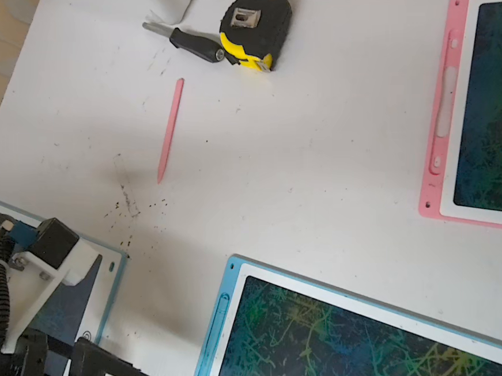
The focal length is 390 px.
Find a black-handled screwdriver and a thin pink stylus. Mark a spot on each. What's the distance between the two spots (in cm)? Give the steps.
Black-handled screwdriver: pixel (200, 46), depth ≈ 43.7 cm
Thin pink stylus: pixel (177, 96), depth ≈ 45.2 cm
Difference in the image plane ≈ 5.7 cm
Depth difference = 45.2 - 43.7 = 1.5 cm
Distance = sqrt(difference in the image plane^2 + depth difference^2) = sqrt(5.7^2 + 1.5^2) = 5.9 cm
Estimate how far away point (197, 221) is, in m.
0.402
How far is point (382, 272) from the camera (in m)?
0.316
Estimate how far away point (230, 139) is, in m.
0.410
